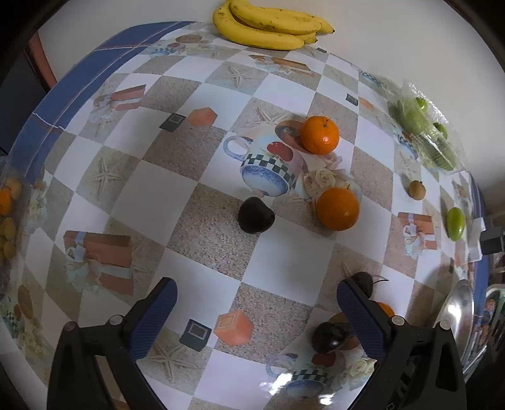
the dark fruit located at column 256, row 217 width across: 2.6cm
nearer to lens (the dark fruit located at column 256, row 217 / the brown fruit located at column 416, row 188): The dark fruit
